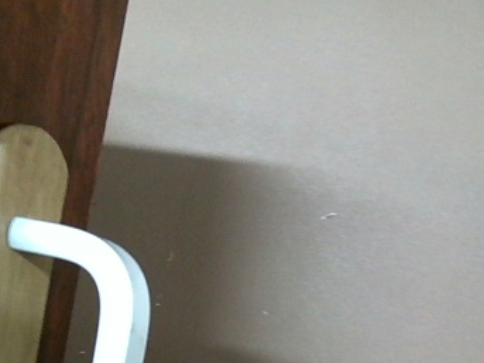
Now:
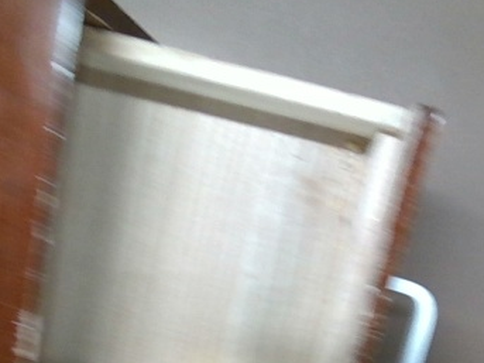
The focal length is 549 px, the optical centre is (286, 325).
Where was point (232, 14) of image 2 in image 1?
out of view
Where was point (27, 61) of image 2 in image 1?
out of view
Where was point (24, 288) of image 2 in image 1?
out of view
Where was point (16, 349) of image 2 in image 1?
out of view
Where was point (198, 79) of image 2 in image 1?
out of view
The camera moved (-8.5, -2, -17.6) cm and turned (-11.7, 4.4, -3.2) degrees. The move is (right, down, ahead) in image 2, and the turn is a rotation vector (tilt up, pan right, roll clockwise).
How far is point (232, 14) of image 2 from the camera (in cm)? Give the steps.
In image 1: out of view, so can't triangulate
Depth ~ 39.5 cm
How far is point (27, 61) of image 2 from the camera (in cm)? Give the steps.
In image 1: out of view, so can't triangulate
Depth ~ 21.6 cm
